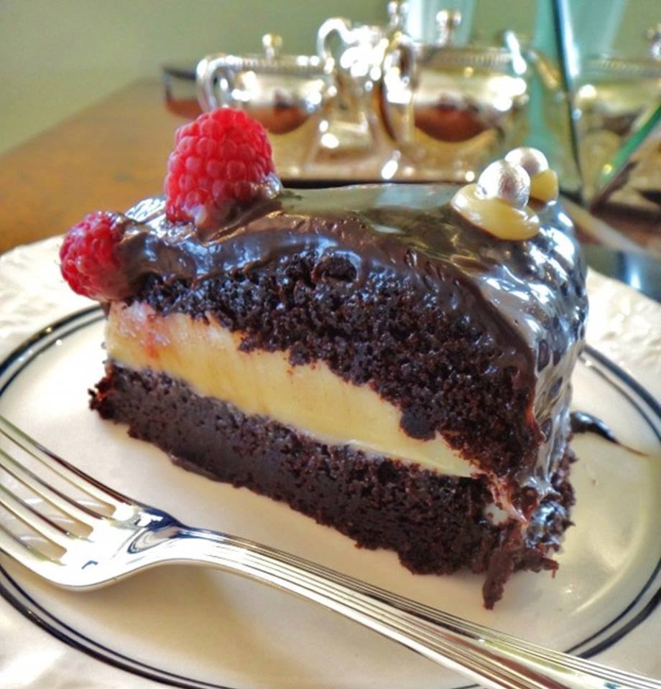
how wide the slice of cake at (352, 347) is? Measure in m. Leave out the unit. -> 0.066
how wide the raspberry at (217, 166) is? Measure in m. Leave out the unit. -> 0.020
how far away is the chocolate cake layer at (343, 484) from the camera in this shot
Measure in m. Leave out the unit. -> 0.210
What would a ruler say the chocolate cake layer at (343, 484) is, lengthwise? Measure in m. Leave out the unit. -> 0.099
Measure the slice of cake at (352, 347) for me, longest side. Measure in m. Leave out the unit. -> 0.104
